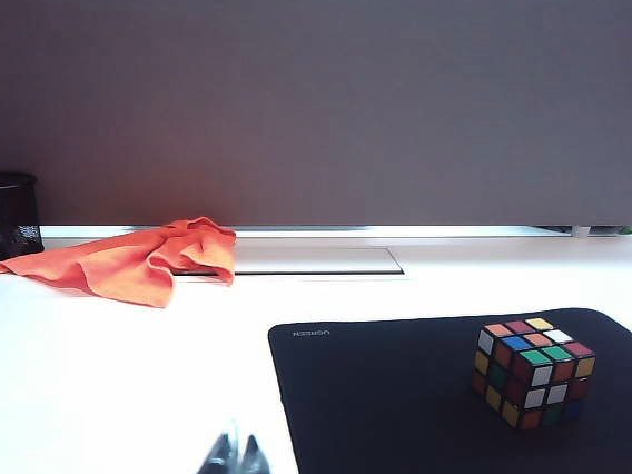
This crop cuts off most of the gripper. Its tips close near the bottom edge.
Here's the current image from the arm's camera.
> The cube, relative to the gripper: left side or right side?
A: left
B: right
B
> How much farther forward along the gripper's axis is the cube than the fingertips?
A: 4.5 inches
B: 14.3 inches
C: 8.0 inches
C
